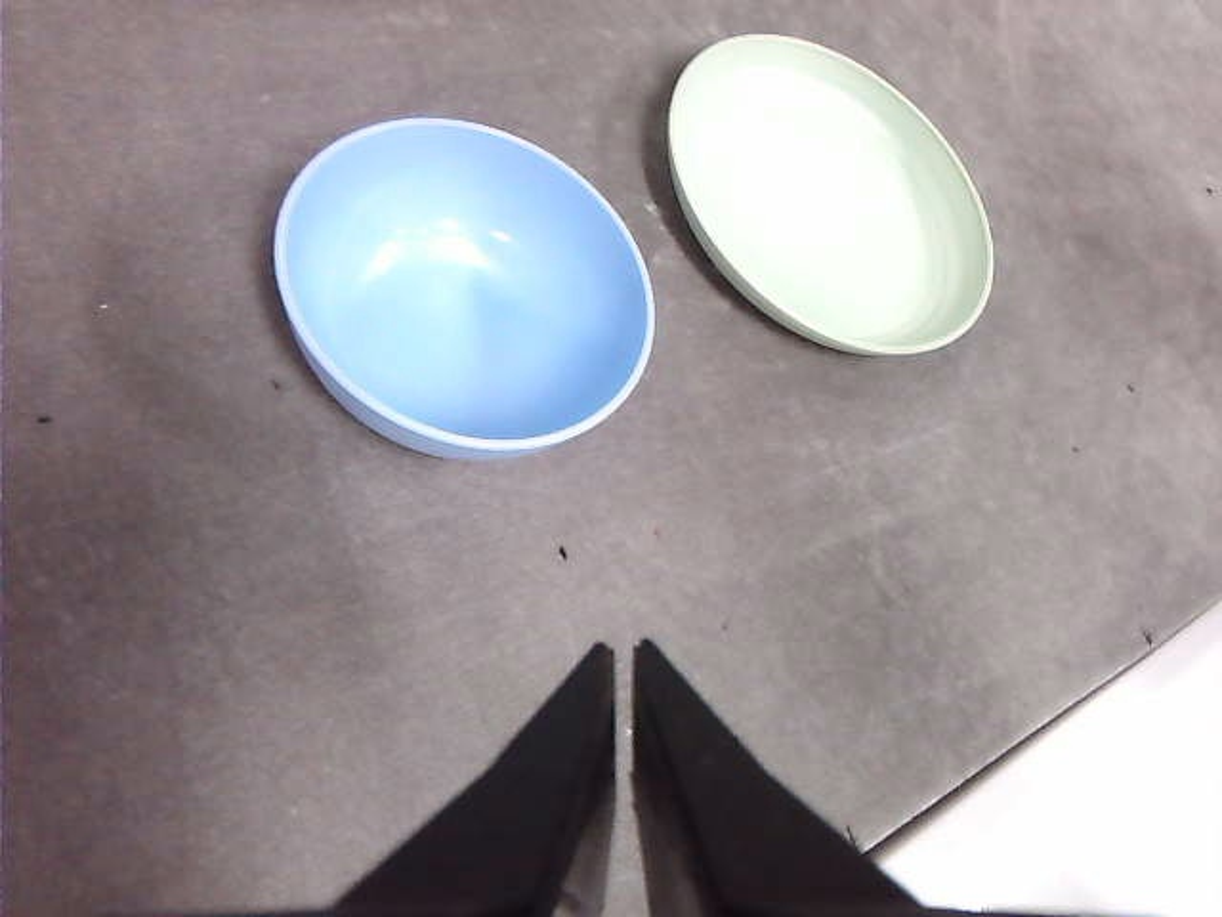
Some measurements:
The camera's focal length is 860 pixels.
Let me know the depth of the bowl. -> 14.1 inches
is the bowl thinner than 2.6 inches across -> no
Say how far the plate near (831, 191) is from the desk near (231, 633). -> 15.0 inches
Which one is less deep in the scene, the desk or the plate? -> the desk
